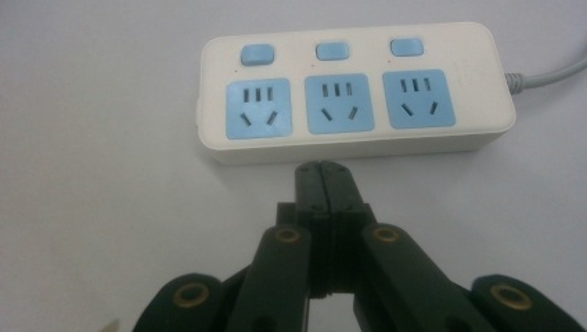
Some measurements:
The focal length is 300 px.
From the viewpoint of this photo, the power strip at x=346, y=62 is 7 in away.
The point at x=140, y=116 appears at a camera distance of 7 in.
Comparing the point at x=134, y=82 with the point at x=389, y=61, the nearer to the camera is the point at x=389, y=61.
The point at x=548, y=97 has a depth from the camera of 8 in.
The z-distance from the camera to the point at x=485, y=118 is 6 in.
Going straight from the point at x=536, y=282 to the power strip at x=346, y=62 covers 6 in.
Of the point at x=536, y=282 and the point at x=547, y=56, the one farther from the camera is the point at x=547, y=56.
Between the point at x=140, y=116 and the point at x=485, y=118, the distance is 8 in.
